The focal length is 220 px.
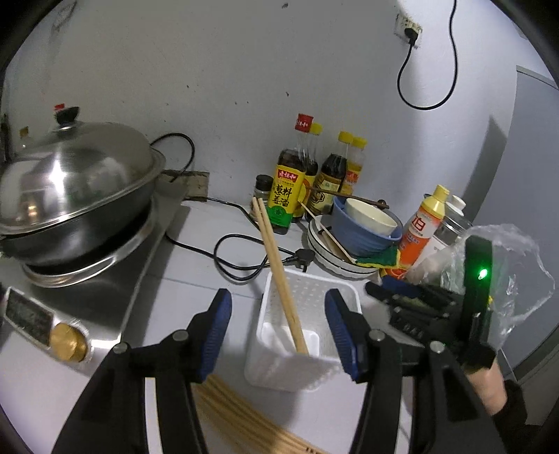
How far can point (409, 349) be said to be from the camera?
0.07m

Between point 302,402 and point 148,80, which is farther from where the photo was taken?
point 148,80

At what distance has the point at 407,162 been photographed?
545 mm

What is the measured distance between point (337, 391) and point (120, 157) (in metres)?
0.42

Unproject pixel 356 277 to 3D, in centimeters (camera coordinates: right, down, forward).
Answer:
(16.1, 8.0, 40.6)

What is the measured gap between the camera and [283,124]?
46.0 cm

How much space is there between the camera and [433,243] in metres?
0.35

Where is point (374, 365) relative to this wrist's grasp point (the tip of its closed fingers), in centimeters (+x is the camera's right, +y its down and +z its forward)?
(3.6, 1.2, -6.7)

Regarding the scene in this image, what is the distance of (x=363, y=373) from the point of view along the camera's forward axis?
0.204ft

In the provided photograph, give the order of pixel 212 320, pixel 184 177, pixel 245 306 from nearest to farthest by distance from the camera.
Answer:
1. pixel 212 320
2. pixel 245 306
3. pixel 184 177

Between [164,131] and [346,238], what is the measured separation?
1.577 ft

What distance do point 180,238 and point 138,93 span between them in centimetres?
37.6

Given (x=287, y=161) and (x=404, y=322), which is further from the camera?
(x=287, y=161)

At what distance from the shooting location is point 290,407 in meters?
0.20

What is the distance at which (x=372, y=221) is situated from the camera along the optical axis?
368 millimetres

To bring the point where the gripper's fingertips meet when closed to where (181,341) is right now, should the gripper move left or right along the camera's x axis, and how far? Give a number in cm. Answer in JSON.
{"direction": "left", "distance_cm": 3.7}

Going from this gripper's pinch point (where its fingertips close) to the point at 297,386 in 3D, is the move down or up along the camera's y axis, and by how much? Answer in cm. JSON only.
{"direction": "down", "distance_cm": 14.5}

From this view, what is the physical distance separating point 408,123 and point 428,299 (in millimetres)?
520

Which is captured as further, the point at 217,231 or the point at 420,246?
the point at 217,231

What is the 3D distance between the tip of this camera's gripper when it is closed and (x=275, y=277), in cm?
8.6

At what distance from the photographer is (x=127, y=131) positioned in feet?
0.78

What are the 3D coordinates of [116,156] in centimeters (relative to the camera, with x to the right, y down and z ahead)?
(-19.9, -10.1, 19.7)

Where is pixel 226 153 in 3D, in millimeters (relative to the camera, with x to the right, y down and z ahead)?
(-123, -207, 487)

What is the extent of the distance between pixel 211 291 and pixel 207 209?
0.25m

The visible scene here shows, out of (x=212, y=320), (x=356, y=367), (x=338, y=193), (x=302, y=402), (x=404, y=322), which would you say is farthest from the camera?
(x=338, y=193)

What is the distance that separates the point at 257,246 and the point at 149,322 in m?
0.26

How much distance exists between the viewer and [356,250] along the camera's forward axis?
0.41 meters
